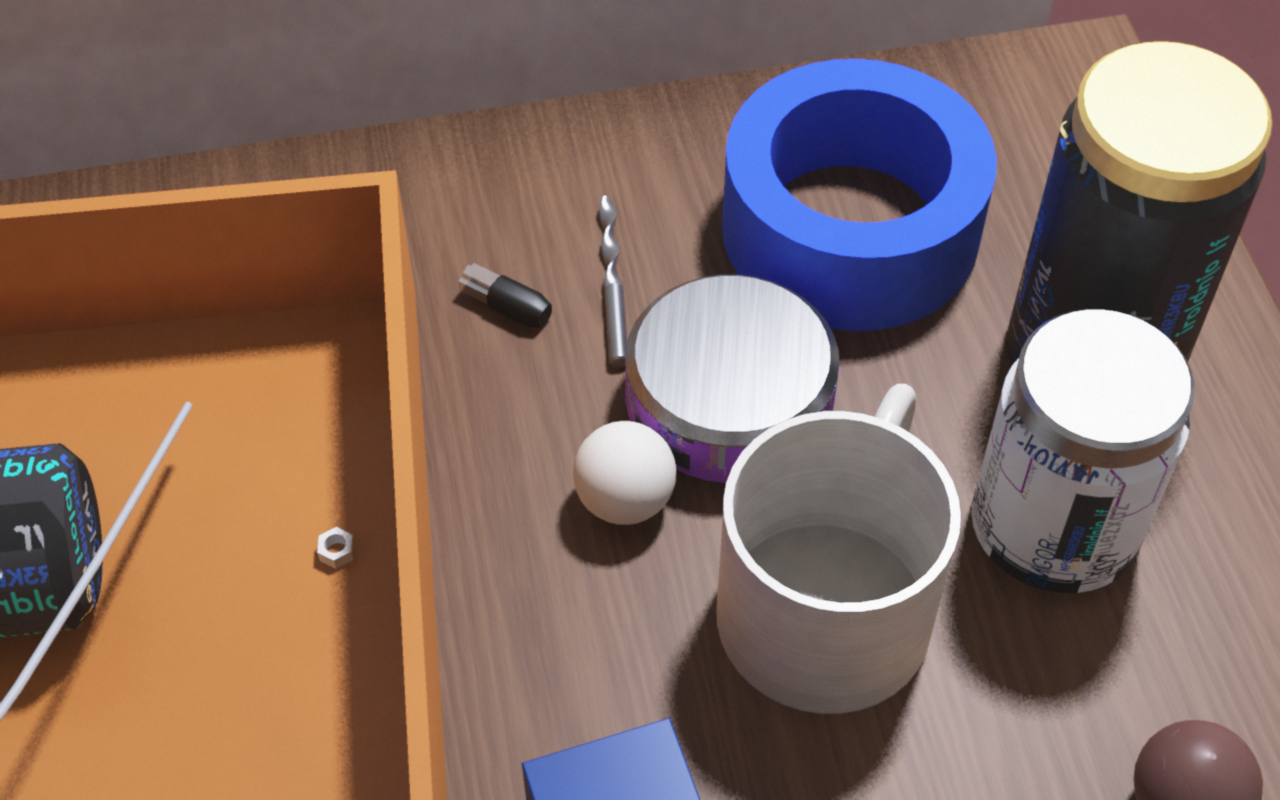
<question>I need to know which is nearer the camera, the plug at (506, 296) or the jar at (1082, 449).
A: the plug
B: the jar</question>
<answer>B</answer>
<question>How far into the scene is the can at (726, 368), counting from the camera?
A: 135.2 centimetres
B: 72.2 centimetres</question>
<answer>B</answer>
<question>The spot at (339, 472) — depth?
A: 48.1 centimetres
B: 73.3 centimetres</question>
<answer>B</answer>
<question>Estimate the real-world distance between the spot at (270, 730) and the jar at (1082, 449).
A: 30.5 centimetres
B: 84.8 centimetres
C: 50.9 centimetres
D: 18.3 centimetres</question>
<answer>A</answer>
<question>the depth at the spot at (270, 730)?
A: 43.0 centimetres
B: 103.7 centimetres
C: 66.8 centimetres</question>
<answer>C</answer>
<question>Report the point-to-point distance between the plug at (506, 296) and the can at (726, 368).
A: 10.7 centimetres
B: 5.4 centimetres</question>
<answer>A</answer>
